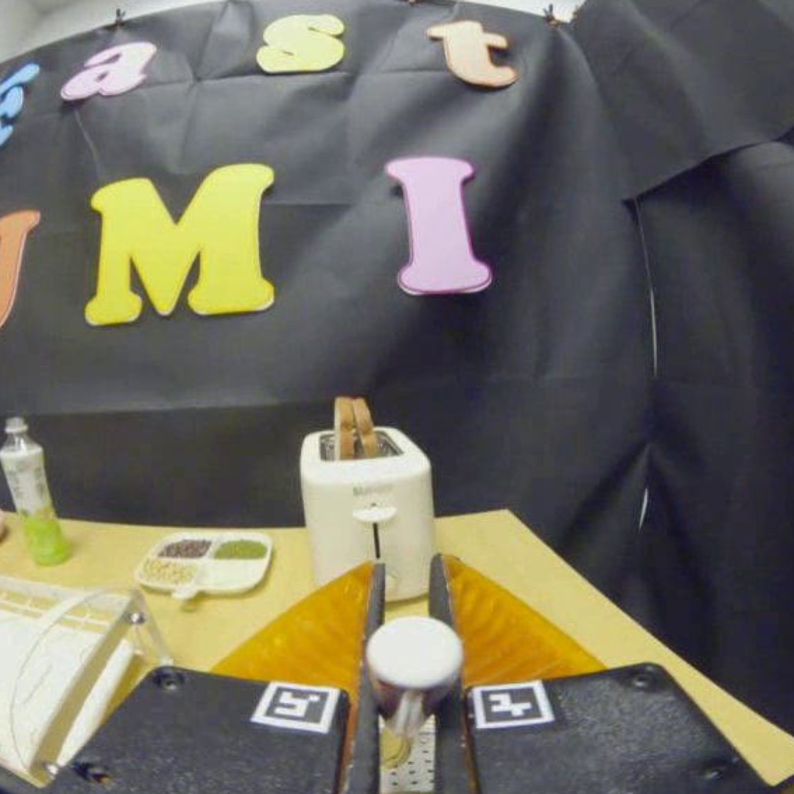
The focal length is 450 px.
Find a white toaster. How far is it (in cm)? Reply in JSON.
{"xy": [370, 493], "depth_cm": 38.7}
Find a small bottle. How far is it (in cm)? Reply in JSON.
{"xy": [52, 549], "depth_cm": 40.4}
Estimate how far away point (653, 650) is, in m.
0.269
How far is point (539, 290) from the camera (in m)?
0.799
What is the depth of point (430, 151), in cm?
76.8
